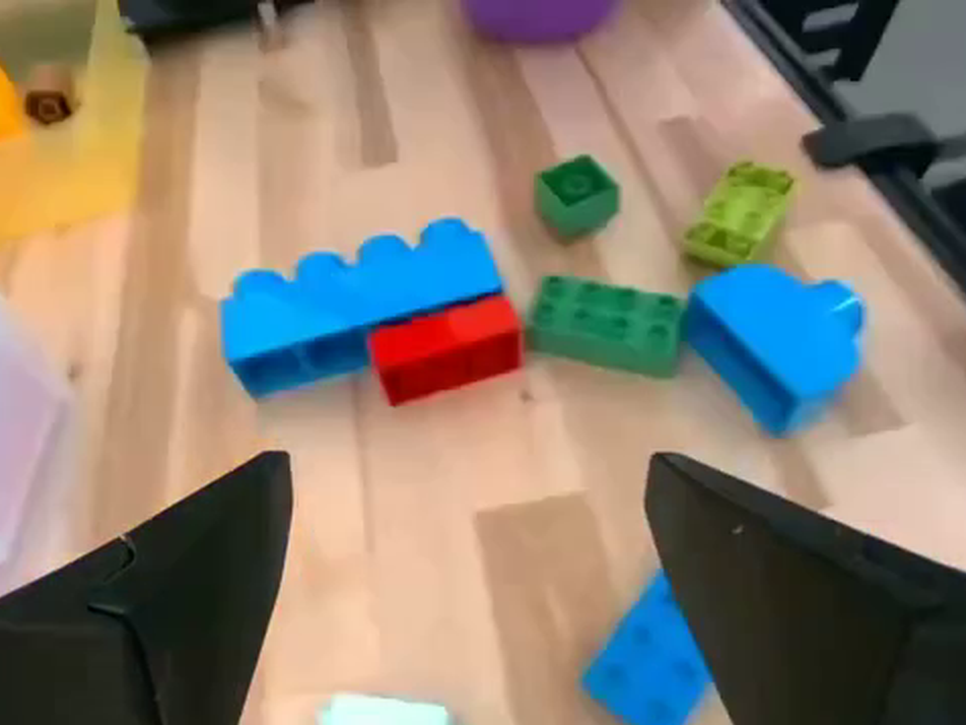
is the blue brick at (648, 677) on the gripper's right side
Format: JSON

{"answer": true}

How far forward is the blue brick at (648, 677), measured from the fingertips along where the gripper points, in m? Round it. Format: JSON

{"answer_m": 0.07}

